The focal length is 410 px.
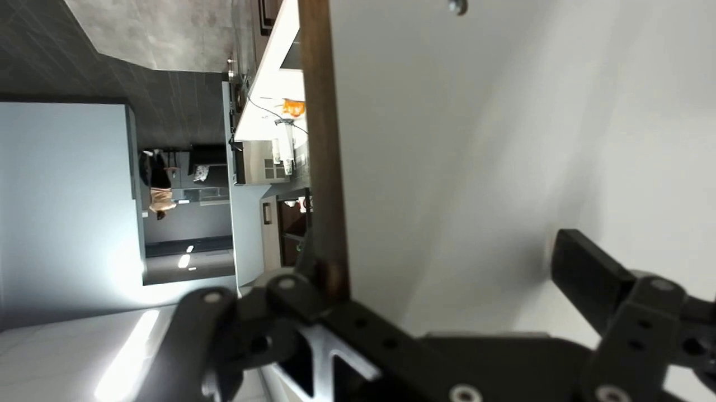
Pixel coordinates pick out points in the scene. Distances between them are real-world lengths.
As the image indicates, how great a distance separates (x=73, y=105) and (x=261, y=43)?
3972 millimetres

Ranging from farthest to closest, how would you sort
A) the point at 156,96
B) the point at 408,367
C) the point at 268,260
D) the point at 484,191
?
the point at 156,96, the point at 268,260, the point at 484,191, the point at 408,367

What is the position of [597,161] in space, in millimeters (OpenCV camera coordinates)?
(101, -18, 175)

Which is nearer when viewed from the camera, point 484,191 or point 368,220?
point 368,220

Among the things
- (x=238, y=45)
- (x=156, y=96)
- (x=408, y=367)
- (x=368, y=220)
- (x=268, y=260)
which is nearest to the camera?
(x=408, y=367)

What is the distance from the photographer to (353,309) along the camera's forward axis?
9.6 cm

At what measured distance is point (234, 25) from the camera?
342.4cm

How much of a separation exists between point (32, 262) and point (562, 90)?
5685 millimetres

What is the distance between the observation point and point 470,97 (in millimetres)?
145

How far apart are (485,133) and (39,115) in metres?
5.966

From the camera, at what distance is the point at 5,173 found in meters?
4.518

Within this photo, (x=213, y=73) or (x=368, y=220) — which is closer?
(x=368, y=220)

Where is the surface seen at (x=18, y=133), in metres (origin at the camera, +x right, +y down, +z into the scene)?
(-3.843, -0.773, 4.613)

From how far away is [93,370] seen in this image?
3.415m

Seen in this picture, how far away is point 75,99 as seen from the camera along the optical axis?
489.8cm

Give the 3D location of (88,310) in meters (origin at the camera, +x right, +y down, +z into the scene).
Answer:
(-3.042, 1.207, 4.587)

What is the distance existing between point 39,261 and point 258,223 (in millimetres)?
2420

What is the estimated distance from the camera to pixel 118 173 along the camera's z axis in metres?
4.896

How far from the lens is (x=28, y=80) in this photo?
4.251 metres

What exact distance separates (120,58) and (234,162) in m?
1.424

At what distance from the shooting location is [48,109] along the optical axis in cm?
474.1

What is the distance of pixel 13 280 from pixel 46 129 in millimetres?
1705
